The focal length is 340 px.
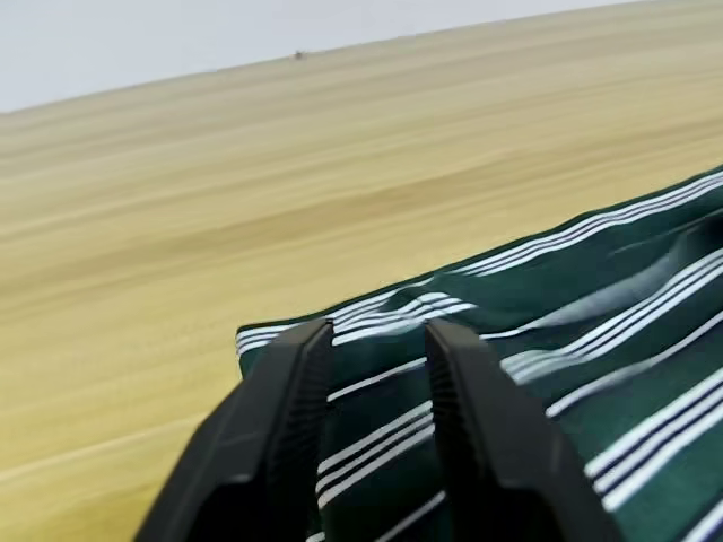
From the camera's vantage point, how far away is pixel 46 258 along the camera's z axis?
20.3 centimetres

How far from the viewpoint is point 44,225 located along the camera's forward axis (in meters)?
0.227

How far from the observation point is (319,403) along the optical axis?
7.8 centimetres

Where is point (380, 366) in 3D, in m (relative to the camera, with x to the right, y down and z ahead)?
(0.004, 0.029, 0.135)

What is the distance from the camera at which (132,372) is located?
0.487ft

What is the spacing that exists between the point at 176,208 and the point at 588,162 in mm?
278

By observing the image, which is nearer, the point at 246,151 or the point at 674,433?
the point at 674,433

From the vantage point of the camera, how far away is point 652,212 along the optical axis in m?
0.186

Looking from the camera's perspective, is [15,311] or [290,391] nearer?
[290,391]

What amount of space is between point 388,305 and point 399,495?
76 mm

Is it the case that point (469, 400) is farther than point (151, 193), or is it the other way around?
point (151, 193)

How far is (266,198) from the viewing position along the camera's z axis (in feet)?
0.755

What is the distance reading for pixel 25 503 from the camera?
11.6 cm

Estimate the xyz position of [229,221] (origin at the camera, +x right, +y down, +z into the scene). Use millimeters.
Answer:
(-88, -45, 214)

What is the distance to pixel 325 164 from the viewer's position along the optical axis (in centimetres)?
25.5

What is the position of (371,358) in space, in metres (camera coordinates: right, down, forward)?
(0.001, 0.026, 0.137)

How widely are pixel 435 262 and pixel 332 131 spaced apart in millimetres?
178

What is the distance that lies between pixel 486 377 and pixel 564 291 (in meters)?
0.111

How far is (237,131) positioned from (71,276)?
7.35 inches

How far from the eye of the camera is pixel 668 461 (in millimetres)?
111

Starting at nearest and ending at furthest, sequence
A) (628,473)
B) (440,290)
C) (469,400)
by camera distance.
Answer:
(469,400) → (628,473) → (440,290)

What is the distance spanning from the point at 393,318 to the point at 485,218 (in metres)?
0.093

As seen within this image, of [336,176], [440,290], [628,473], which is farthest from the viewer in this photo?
[336,176]
